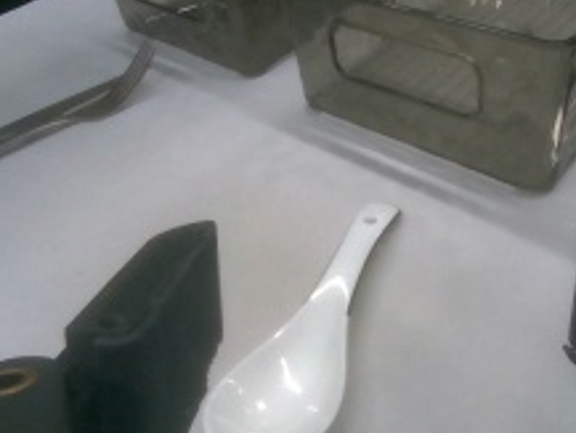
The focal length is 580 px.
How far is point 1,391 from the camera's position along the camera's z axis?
0.065 meters

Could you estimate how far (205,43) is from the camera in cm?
38.3

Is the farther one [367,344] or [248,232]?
[248,232]

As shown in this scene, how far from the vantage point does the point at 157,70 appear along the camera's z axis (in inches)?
15.84

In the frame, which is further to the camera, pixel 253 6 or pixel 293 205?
pixel 253 6

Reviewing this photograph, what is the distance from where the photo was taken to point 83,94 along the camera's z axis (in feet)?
1.276

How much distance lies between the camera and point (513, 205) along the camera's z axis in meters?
0.254

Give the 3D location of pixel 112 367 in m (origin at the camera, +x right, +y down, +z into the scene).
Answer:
(-0.020, 0.017, 0.067)

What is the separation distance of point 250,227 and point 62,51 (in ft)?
0.852

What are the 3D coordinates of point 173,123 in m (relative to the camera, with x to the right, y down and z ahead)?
(-0.067, -0.055, 0.352)

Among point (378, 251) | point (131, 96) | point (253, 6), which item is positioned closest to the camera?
point (378, 251)

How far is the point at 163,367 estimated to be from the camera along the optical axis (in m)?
0.075

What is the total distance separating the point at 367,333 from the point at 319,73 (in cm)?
15.1

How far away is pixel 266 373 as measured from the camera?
20.6 cm

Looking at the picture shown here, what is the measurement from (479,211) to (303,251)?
0.267 ft

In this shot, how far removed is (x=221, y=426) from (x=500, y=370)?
98mm

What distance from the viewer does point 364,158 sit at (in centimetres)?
29.6

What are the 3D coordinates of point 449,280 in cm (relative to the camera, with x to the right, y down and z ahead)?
(6.7, 2.6, 23.1)

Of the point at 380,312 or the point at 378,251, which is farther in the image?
the point at 378,251

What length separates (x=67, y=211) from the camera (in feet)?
1.016

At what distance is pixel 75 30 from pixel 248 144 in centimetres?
23.1

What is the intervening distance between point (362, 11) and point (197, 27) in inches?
6.04

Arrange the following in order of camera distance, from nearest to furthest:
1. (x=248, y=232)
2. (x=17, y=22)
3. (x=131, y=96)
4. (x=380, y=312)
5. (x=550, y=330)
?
(x=550, y=330) → (x=380, y=312) → (x=248, y=232) → (x=131, y=96) → (x=17, y=22)
